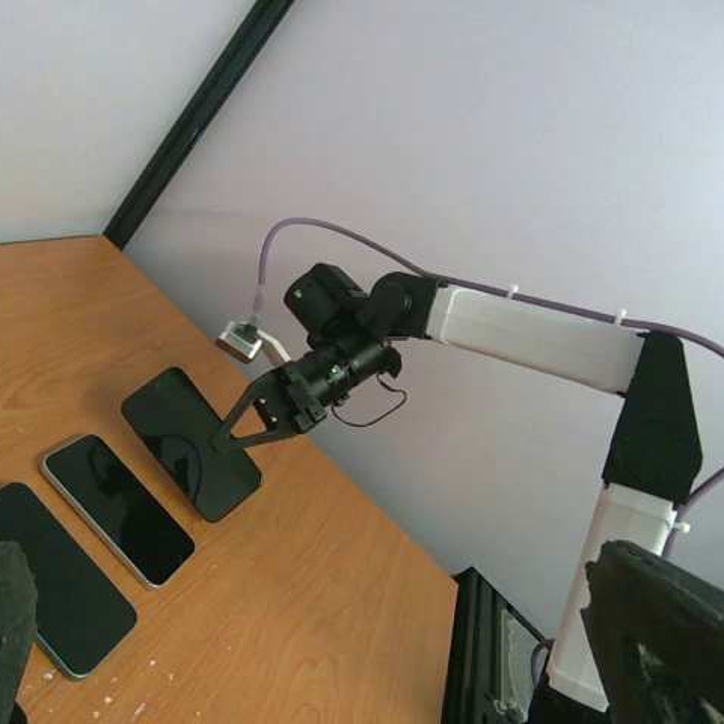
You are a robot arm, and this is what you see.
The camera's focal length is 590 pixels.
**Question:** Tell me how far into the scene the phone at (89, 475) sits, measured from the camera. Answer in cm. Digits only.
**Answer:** 51.2

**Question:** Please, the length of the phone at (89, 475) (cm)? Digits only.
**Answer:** 14.7

